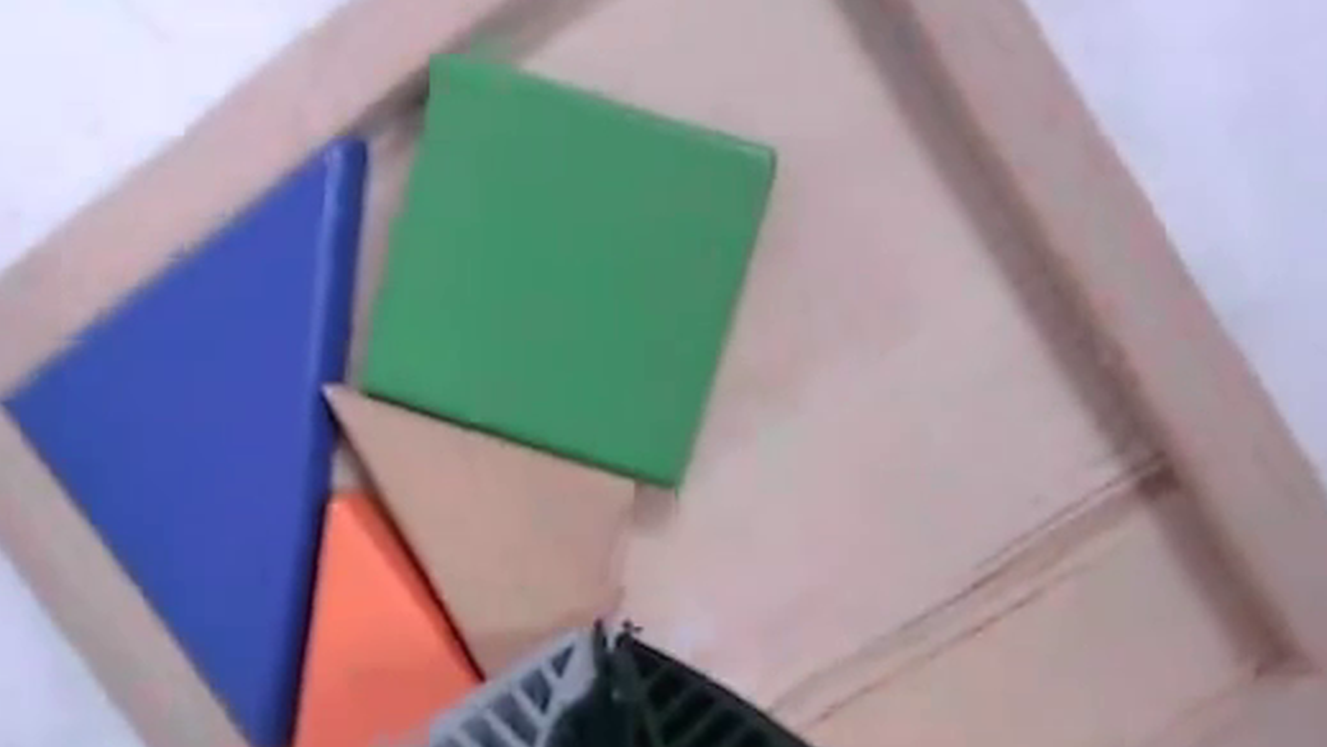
width of the green square located at (x=576, y=231)	3.7 cm
d(the blue triangle located at (x=182, y=425), the green square located at (x=576, y=231))	4.8 cm
the green square located at (x=576, y=231) depth	12.2 cm
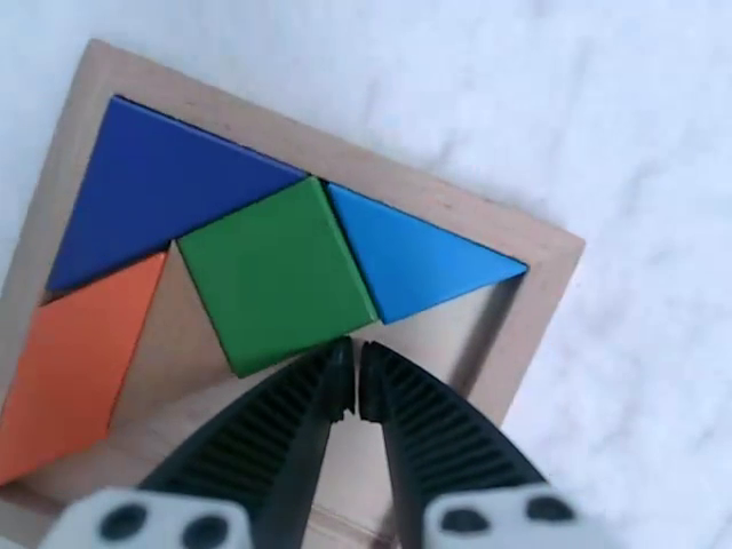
d(the green square located at (x=272, y=269), the small blue triangle located at (x=418, y=265))	3.3 cm
the green square located at (x=272, y=269) depth	11.9 cm
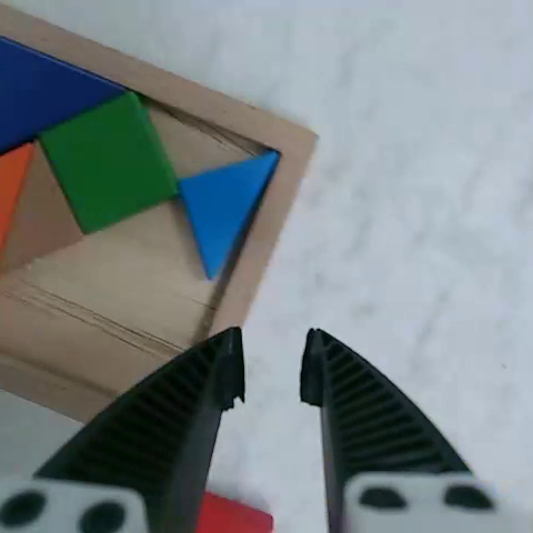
d(the smooth light-blue triangle located at (x=221, y=197), the green square located at (x=110, y=163))	3.7 cm
the smooth light-blue triangle located at (x=221, y=197) depth	16.6 cm
